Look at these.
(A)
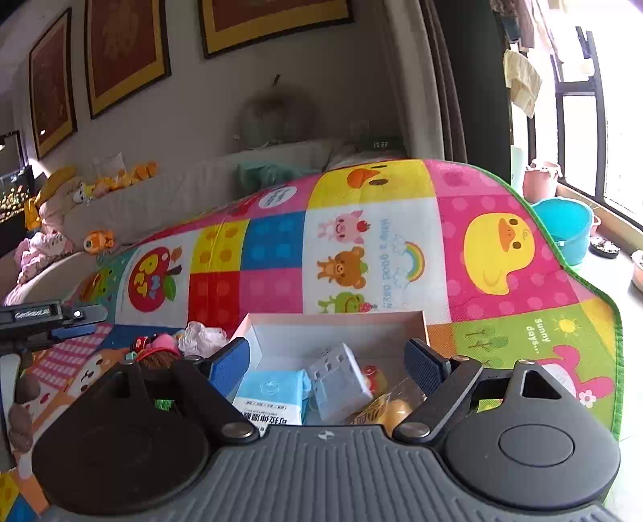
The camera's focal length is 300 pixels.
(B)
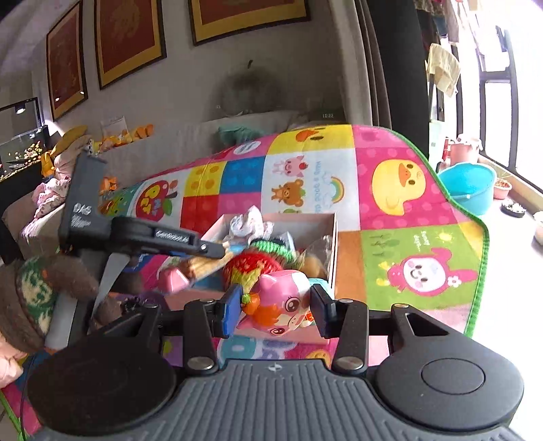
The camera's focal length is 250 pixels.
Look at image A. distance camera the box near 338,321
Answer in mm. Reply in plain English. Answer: Looks like 314 mm.
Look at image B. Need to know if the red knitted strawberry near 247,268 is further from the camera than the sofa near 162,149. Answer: nope
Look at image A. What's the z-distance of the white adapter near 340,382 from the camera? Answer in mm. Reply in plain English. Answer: Its depth is about 255 mm.
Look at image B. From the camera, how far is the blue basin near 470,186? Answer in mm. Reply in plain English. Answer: 972 mm or so.
